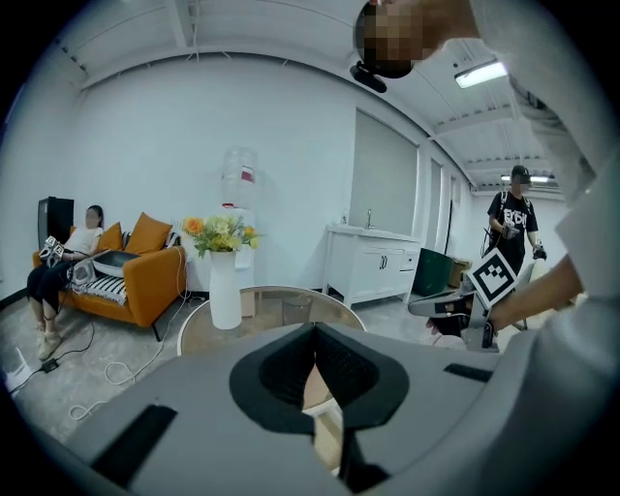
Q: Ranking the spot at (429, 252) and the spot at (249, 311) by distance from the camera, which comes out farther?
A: That would be the spot at (429, 252).
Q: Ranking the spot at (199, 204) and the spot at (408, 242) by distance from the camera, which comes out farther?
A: That would be the spot at (408, 242).
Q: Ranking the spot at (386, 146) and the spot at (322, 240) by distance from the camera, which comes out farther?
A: That would be the spot at (386, 146).
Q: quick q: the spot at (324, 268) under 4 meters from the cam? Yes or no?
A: Yes
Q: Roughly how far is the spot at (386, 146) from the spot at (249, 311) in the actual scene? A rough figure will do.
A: roughly 2.5 meters
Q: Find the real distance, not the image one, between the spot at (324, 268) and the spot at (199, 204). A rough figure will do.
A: Straight line: 1.4 meters.
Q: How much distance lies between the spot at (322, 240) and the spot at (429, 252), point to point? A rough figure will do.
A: Around 1.3 meters.
